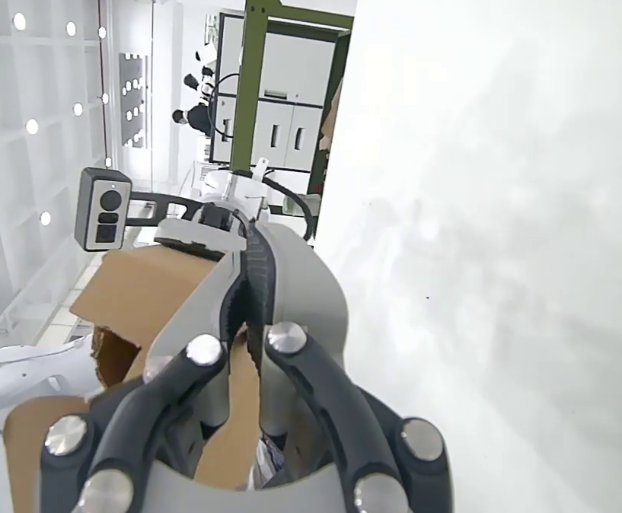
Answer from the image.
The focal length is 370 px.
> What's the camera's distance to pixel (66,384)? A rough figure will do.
0.53 m
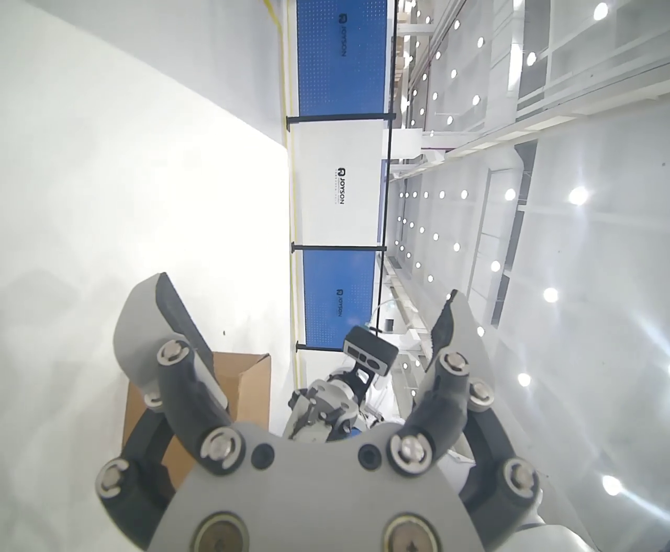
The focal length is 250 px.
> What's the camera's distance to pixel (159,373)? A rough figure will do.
0.07 m
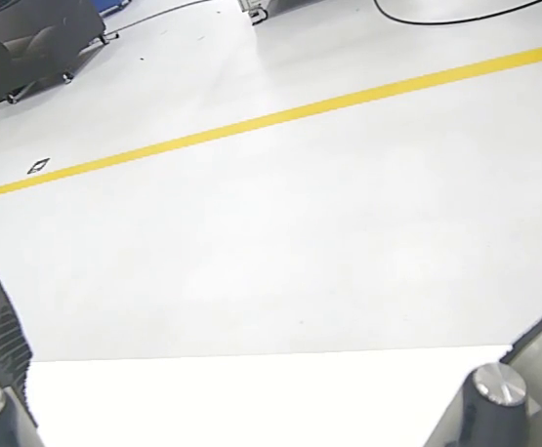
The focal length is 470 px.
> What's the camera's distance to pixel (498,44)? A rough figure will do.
1.74 m
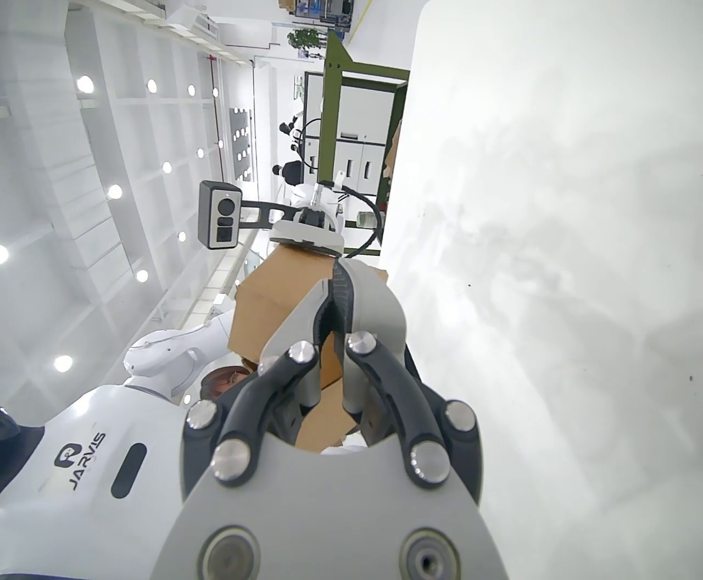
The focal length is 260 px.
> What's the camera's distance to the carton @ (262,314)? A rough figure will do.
0.16 m
